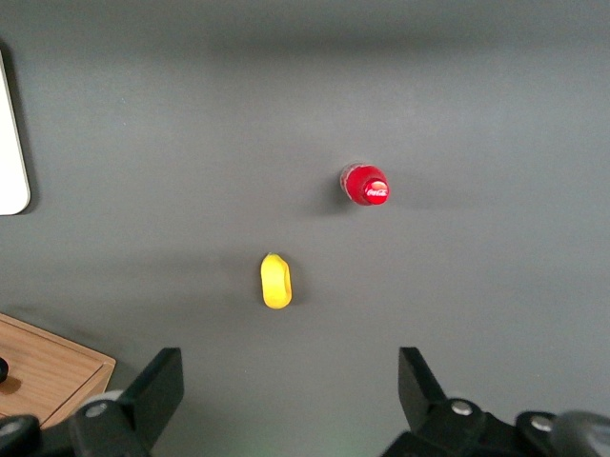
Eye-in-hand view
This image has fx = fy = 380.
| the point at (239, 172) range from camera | 570 mm |
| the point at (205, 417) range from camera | 661 mm |
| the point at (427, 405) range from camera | 107 mm |
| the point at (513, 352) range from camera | 659 mm |
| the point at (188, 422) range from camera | 664 mm |
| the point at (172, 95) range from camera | 544 mm |
